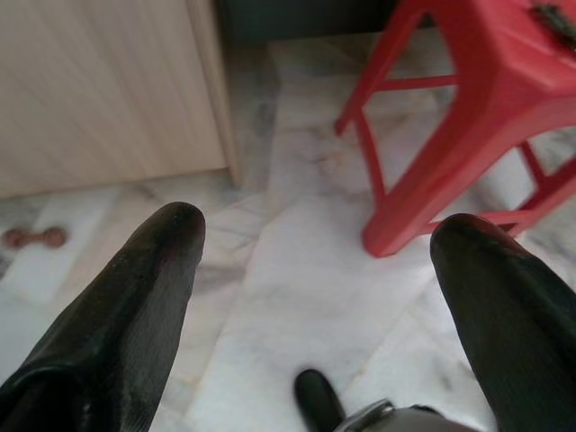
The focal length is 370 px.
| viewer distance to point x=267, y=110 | 861 mm |
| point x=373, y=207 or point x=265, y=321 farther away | point x=373, y=207 |
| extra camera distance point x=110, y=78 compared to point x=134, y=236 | 348 mm |
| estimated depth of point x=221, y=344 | 652 mm |
